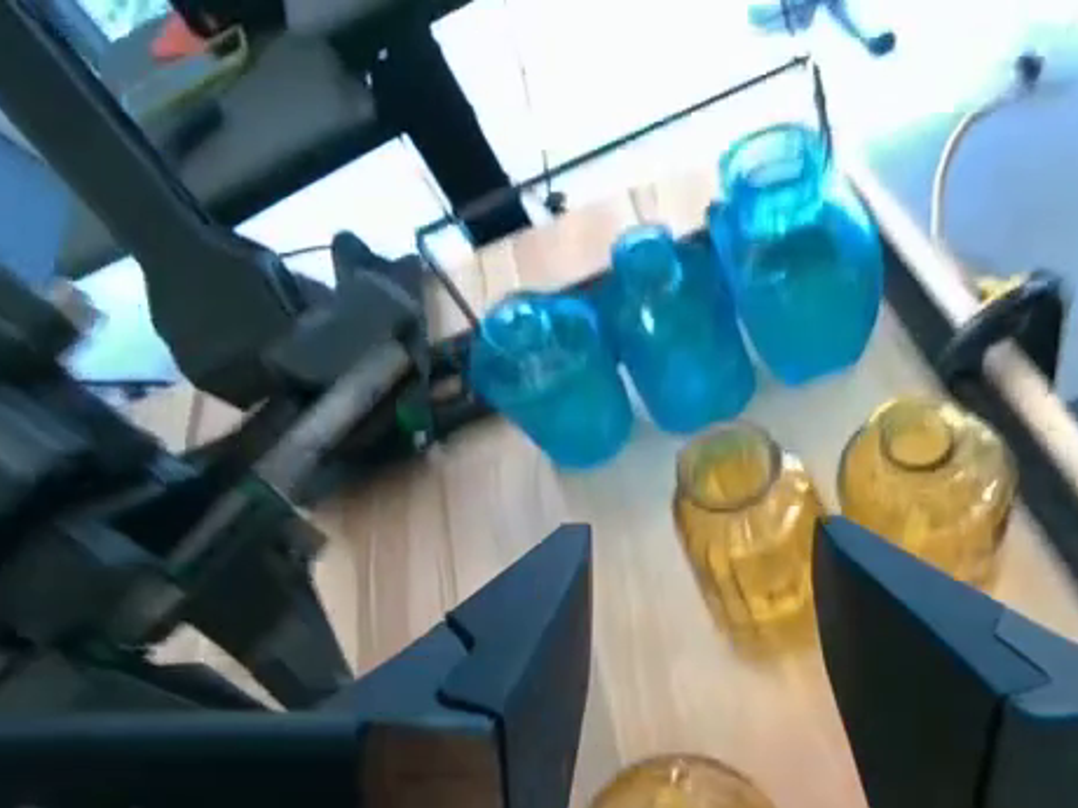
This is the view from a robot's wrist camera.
Operator: Suppose a light puff of air blows the yellow vase at <926, 460> slightly toward the camera's right. Do the yellow vase at <926, 460> and the amber vase at <748, 511> end up further apart or closer together?
Robot: further apart
Operator: If a robot mixed up left and right and fetched what it thought was the left one of the yellow vase at <926, 460> and the amber vase at <748, 511> in this image, which would it bring, the yellow vase at <926, 460> or the amber vase at <748, 511>?
Robot: the yellow vase
